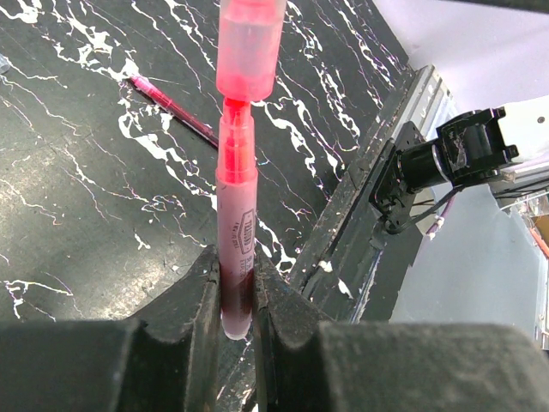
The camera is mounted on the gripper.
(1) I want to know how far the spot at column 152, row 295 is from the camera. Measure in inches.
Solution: 11
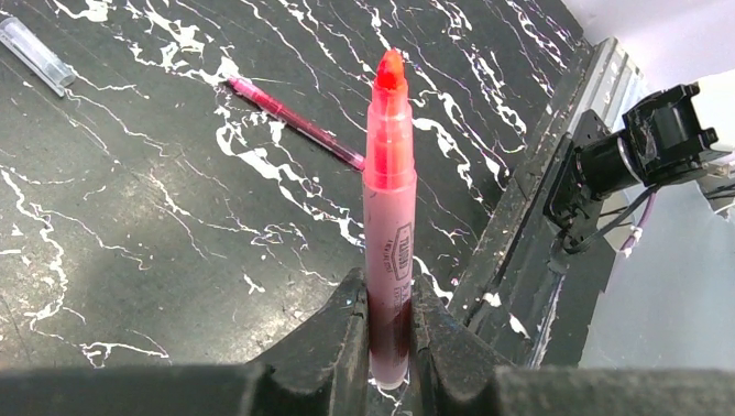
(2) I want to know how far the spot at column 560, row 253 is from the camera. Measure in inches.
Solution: 19
